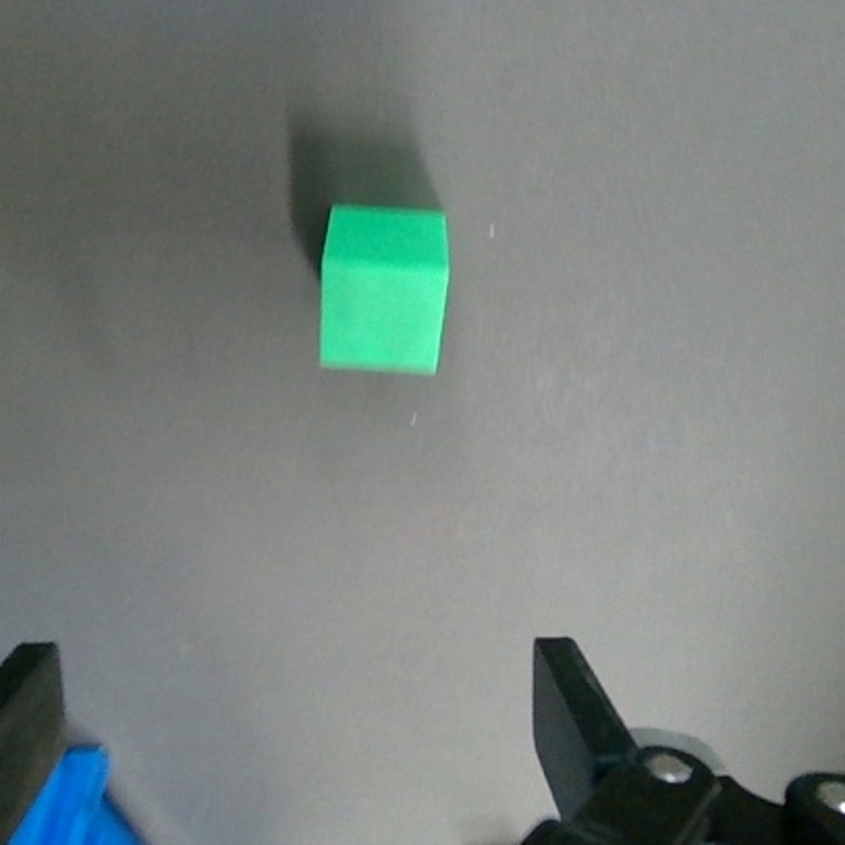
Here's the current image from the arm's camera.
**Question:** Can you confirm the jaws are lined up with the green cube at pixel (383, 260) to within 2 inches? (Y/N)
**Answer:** N

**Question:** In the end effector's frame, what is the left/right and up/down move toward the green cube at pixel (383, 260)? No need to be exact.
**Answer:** It's 2 centimetres right and 9 centimetres up.

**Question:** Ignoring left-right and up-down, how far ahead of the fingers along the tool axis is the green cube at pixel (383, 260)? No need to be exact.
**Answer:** Looks like 7 centimetres.

